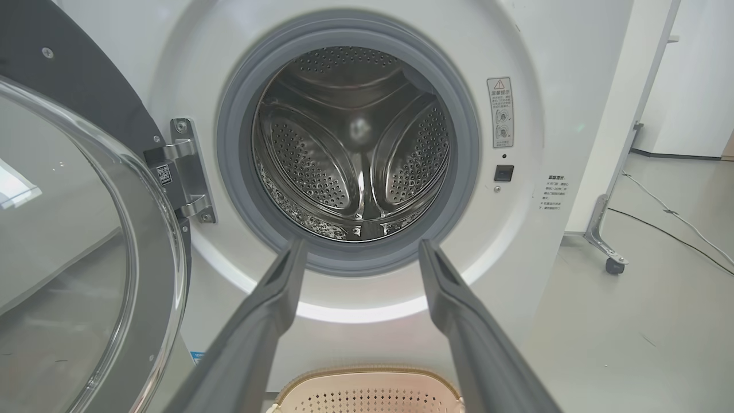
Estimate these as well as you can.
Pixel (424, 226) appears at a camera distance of 42.4 centimetres.
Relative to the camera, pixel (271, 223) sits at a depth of 41.5 centimetres.
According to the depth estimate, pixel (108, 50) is 30.0 centimetres from the camera.
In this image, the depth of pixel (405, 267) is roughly 44.0 centimetres.
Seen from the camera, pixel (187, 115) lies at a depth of 33.8 centimetres.
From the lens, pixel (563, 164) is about 34.9 centimetres away.
